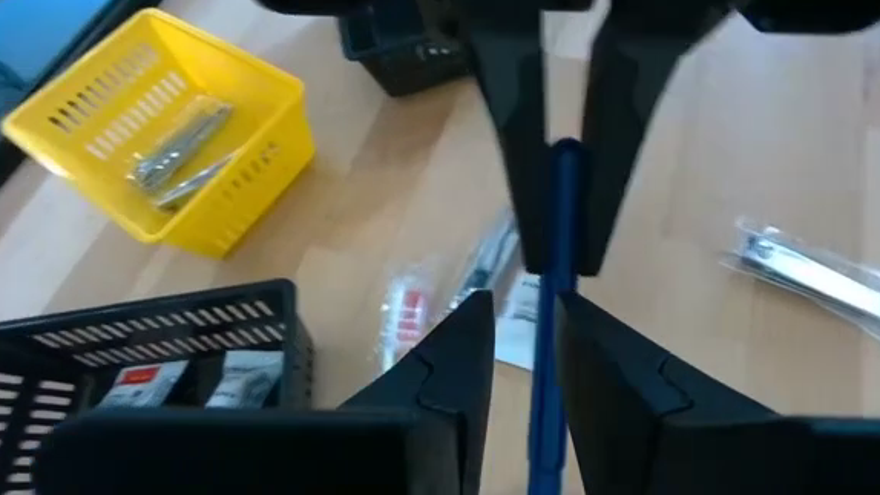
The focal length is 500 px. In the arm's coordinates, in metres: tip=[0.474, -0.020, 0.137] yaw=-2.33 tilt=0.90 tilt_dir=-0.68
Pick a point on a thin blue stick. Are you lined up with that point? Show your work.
Thin blue stick: at (548, 426)
Where the gripper would land if it went straight down: (529, 421)
Offset right in the image: about 0.005 m
Offset up in the image: about -0.019 m
Image right, in the arm's axes = (cos(yaw), sin(yaw)) = (cos(-2.33), sin(-2.33)) = (-0.688, -0.725)
Image up, in the arm's axes = (-sin(yaw), cos(yaw)) = (0.725, -0.688)
Move = offset right * image right + offset up * image up = 0.005 * (-0.688, -0.725) + (-0.019) * (0.725, -0.688) = (-0.017, 0.009) m
New position = tip + move = (0.474, -0.020) + (-0.017, 0.009) = (0.457, -0.011) m
Length of the move = sqrt((-0.017)^2 + 0.009^2) = 0.019 m
Lined up (within 0.02 m)? 0.019 < 0.02, so yes
